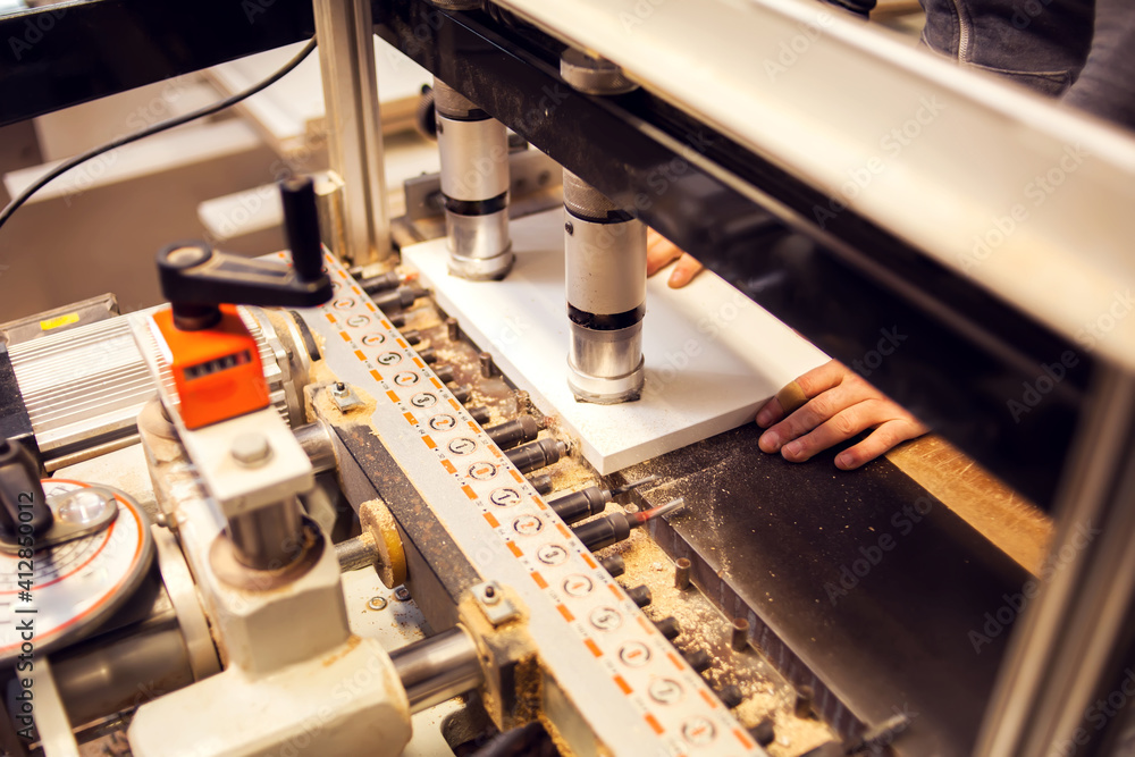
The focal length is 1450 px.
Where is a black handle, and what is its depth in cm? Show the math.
Location: (244, 275)
Endpoints: (169, 300), (319, 243)
Span in pixels = sqrt((319 - 169)^2 + (300 - 243)^2) = 160 px
True span: about 8.3 cm
Depth = focal length * true span / span in pixels = 1450 * 8.3 / 160 = 75.2 cm
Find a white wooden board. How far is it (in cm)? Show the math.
Location: (678, 348)
Endpoints: (405, 260), (773, 393)
Span in pixels = sqrt((773 - 405)^2 + (393 - 260)^2) = 391 px
True span: about 30.5 cm
Depth = focal length * true span / span in pixels = 1450 * 30.5 / 391 = 113.1 cm
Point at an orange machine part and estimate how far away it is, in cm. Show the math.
Location: (215, 369)
Endpoints: (171, 310), (240, 414)
Span in pixels = sqrt((240 - 171)^2 + (414 - 310)^2) = 125 px
True span: about 6.6 cm
Depth = focal length * true span / span in pixels = 1450 * 6.6 / 125 = 76.6 cm
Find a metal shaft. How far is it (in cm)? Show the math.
Location: (603, 295)
Endpoints: (591, 186), (612, 402)
Span in pixels = sqrt((612 - 591)^2 + (402 - 186)^2) = 217 px
True span: about 15.3 cm
Depth = focal length * true span / span in pixels = 1450 * 15.3 / 217 = 102.2 cm
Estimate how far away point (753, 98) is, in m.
0.733
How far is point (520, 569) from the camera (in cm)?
91.4
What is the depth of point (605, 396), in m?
1.070
